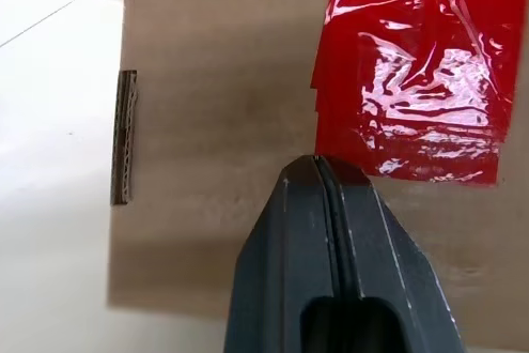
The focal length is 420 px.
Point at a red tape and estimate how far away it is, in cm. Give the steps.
Location: (418, 62)
Endpoints: (318, 55), (514, 84)
Size in pixels = √((514 - 318)² + (84 - 55)²) = 198 px
Physical size ≈ 4.8 cm
Distance from the camera = focal length × physical size / size in pixels = 420 × 4.8 / 198 = 10.2 cm
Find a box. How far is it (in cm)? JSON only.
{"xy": [527, 252], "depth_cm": 9.8}
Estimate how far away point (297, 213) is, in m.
0.069
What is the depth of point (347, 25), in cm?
10.0
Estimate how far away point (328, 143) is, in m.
0.101
